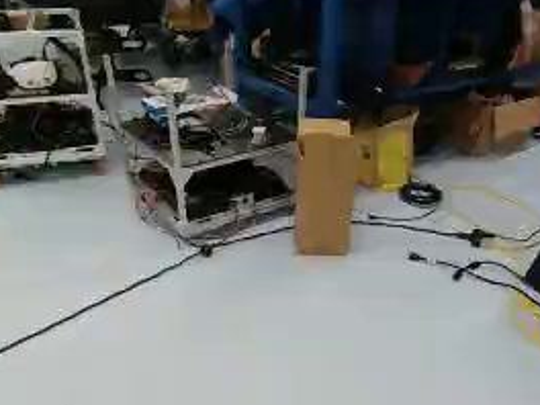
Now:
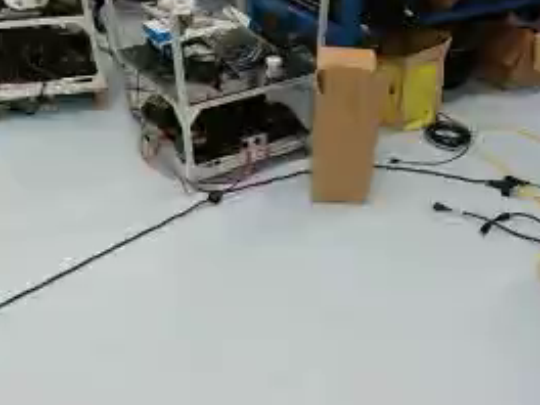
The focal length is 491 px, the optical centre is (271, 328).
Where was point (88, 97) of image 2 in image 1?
[89, 164]
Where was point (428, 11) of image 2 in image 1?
[396, 88]
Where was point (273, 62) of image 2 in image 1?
[258, 131]
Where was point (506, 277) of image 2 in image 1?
[477, 318]
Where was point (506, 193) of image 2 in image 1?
[475, 244]
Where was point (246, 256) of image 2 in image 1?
[236, 303]
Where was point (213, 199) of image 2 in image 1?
[205, 252]
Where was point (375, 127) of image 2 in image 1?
[352, 187]
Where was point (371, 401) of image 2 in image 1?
out of view
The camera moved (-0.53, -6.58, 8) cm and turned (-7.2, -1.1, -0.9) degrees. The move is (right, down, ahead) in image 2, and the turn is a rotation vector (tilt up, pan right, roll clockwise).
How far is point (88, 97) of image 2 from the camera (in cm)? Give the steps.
In image 1: (89, 164)
Lens distortion: small
With the camera's turn undone = (89, 164) rotated by (7.2, 1.1, 0.9) degrees = (94, 91)
Shift in x = 94 - 88 = 6 px, too small to triangulate
Depth ≈ 220.3 cm
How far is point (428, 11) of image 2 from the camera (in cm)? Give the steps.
In image 1: (396, 88)
Lens distortion: small
With the camera's turn undone = (396, 88) rotated by (7.2, 1.1, 0.9) degrees = (420, 7)
Shift in x = 420 - 428 = -8 px, too small to triangulate
Depth ≈ 184.4 cm
